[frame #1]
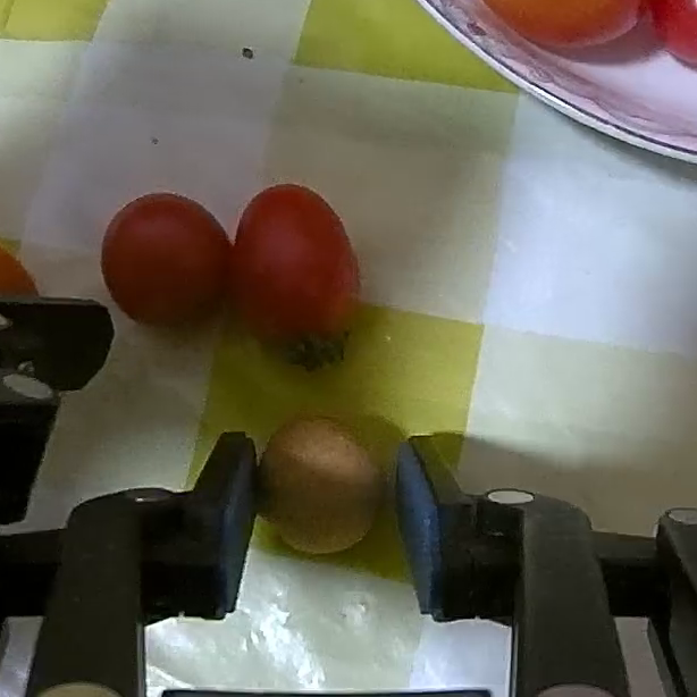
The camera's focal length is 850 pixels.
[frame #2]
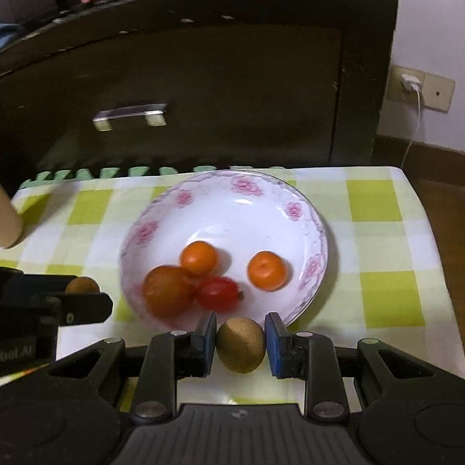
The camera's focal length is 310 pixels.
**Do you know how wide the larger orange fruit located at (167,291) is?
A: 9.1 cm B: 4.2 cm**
B

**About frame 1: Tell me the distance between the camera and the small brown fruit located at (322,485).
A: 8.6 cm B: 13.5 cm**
B

